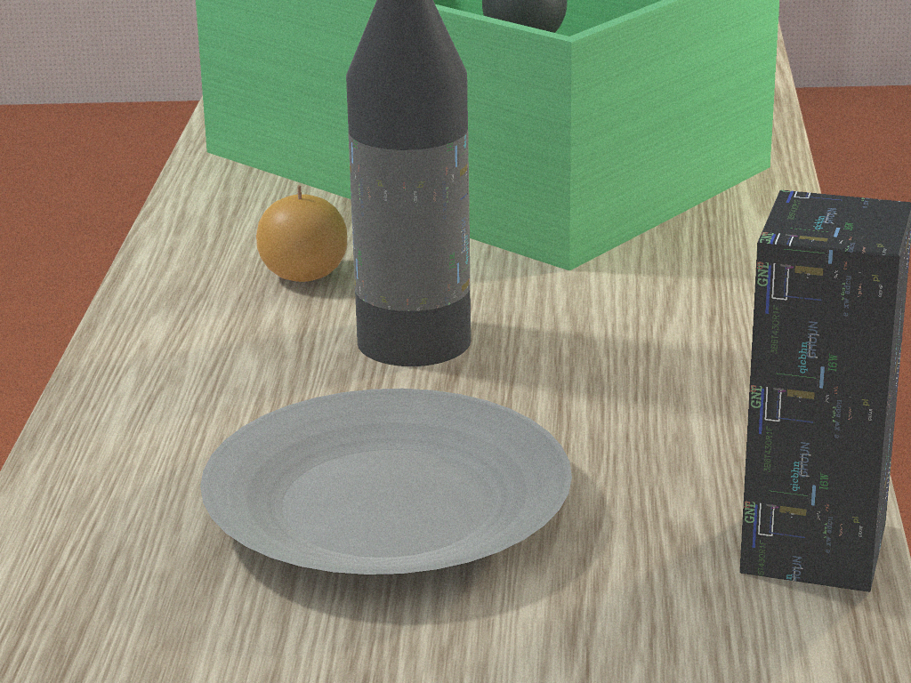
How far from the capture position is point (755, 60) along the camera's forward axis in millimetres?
1569

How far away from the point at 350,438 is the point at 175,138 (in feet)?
10.014

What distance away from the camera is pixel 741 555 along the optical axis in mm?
1092

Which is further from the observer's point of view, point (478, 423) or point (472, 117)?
point (472, 117)

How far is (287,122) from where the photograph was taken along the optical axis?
1603mm

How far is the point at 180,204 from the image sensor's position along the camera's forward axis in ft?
5.185

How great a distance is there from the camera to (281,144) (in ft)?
5.305

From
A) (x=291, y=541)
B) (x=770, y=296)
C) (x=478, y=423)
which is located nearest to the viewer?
(x=770, y=296)

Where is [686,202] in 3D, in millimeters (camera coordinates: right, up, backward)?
(176, 106, -1550)

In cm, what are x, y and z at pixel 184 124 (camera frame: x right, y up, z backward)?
(-56.8, 45.6, -426.9)

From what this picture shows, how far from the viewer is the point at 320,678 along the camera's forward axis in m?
1.018

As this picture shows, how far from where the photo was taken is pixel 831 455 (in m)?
1.050

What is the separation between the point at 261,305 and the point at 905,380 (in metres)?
1.950

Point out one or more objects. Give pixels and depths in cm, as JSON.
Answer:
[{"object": "plate", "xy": [386, 481], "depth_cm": 118.4}]

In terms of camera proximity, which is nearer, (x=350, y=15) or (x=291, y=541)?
(x=291, y=541)

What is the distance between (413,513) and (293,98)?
0.533 m

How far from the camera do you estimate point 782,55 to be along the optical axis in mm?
1884

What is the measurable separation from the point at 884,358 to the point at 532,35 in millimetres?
472
